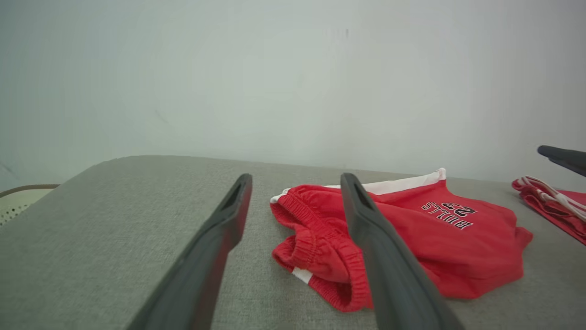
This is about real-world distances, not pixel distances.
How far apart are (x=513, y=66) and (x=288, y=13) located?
517mm

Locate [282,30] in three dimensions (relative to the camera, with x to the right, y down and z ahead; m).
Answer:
(-0.018, -0.248, 0.425)

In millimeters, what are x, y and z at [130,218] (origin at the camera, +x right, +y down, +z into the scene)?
(-173, 64, 233)

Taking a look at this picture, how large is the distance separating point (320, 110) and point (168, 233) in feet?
1.24

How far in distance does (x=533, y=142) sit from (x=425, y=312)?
800mm

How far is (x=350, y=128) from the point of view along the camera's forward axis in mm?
515

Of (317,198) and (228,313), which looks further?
(317,198)

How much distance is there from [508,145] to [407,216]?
0.58 metres

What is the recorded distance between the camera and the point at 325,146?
1.744 ft

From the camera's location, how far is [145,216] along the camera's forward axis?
23.6 cm

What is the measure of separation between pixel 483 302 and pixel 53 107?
0.78 meters

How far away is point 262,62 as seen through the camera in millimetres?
447

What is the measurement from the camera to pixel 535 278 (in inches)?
8.40

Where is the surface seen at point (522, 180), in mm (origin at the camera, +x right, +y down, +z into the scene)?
(405, 39, 372)

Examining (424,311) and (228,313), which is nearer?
(424,311)

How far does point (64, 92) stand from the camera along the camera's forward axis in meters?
0.45

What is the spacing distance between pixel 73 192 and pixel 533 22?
2.899ft

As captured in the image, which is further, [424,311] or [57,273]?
[57,273]

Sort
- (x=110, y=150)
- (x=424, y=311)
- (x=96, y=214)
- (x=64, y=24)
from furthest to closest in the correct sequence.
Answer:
1. (x=110, y=150)
2. (x=64, y=24)
3. (x=96, y=214)
4. (x=424, y=311)

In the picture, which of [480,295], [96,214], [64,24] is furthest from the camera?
[64,24]

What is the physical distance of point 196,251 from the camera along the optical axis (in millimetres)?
65

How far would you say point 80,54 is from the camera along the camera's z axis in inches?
16.54

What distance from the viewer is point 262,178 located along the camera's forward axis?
1.080ft
